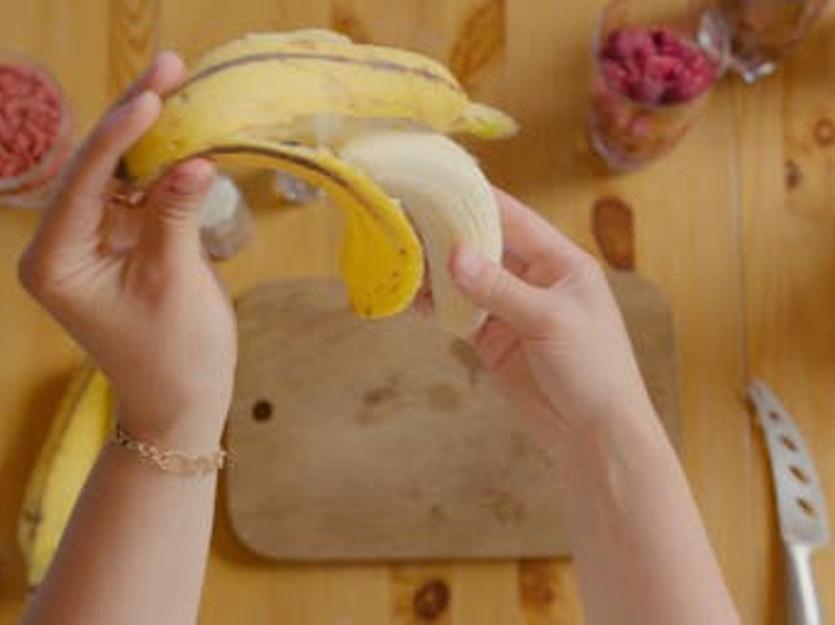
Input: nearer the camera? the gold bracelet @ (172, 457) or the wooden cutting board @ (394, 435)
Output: The gold bracelet
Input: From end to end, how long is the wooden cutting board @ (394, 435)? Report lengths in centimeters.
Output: Approx. 29.0cm
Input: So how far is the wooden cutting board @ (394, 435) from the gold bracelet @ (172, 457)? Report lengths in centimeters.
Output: Approx. 21.1cm
